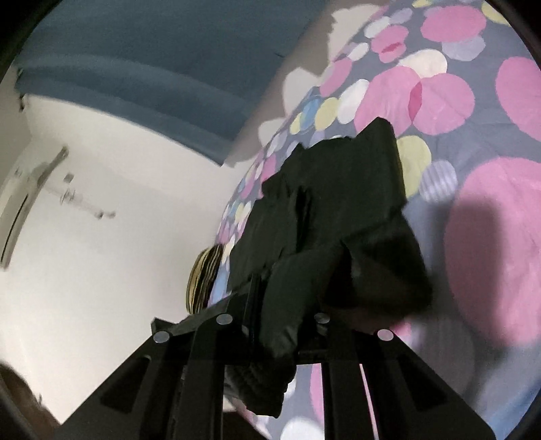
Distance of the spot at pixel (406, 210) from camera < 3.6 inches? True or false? false
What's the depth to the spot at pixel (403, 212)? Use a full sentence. The spot at pixel (403, 212) lies at roughly 7.5 inches from the camera.
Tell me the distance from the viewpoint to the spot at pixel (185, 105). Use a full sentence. The distance between the lens and the spot at pixel (185, 105) is 26.4 inches.
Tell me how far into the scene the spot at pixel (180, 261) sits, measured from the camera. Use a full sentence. The camera sees the spot at pixel (180, 261) at a depth of 53.2 inches.
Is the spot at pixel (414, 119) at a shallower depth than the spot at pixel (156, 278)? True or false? true
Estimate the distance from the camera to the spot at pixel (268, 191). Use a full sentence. The spot at pixel (268, 191) appears at a camera distance of 20.7 inches.
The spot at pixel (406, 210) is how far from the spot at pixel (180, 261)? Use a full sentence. Measured point to point, the spot at pixel (180, 261) and the spot at pixel (406, 210) are 56.6 inches apart.
